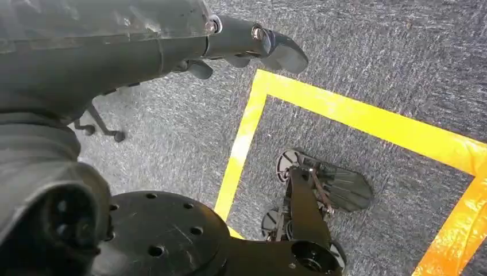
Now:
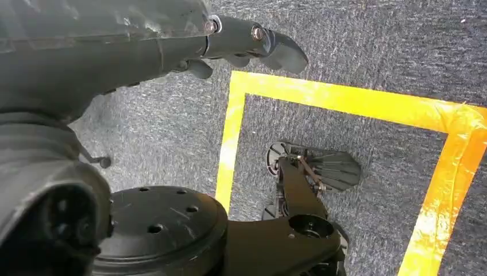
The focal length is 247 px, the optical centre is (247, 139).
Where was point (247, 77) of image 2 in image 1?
[272, 78]
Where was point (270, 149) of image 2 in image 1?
[283, 155]
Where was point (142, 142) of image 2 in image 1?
[157, 124]
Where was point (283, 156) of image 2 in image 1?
[295, 165]
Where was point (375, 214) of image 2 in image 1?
[379, 242]
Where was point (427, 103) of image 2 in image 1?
[458, 140]
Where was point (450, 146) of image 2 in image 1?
[474, 190]
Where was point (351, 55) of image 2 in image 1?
[384, 75]
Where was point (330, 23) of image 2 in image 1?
[368, 37]
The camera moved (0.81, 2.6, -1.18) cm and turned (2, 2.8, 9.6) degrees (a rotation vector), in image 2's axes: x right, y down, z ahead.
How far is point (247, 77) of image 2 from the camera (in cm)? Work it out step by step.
Match in image 1: (272, 78)
Lens distortion: small
Corrected for the turn = (272, 78) rotated by (-2, -2.8, -9.6) degrees = (250, 85)
Parallax in y = 85 − 77 = 8 px, too small to triangulate
Depth by eye ≈ 71.4 cm
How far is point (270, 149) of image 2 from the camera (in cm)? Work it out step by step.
Match in image 1: (283, 155)
Lens distortion: small
Corrected for the turn = (283, 155) rotated by (-2, -2.8, -9.6) degrees = (274, 158)
Parallax in y = 158 − 149 = 9 px, too small to triangulate
Depth by eye ≈ 68.3 cm
